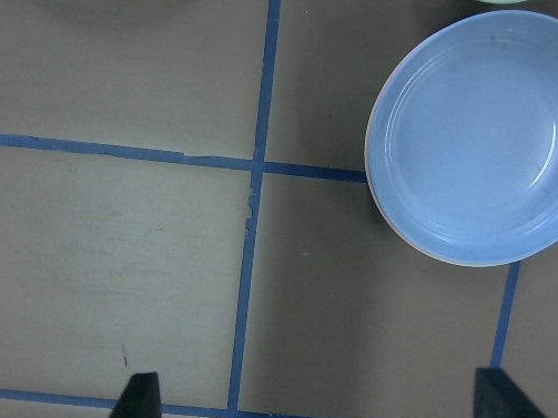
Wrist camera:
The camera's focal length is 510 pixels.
**Question:** Depth reading at the surface at (107, 311) (inches)? Digits only.
**Answer:** 18.5

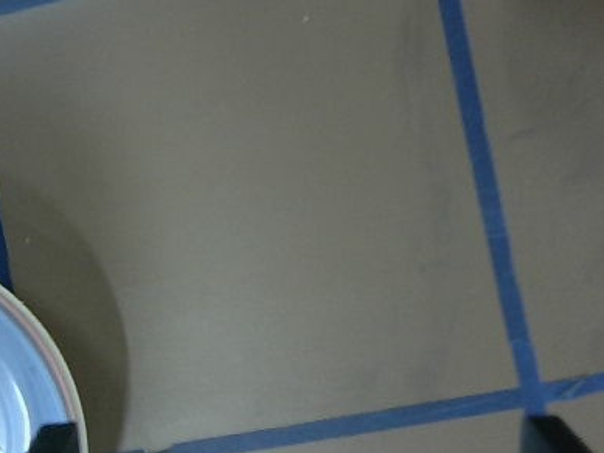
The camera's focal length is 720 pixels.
**Question:** Depth reading at the surface at (275, 199) (inches)? Digits only.
**Answer:** 13.7

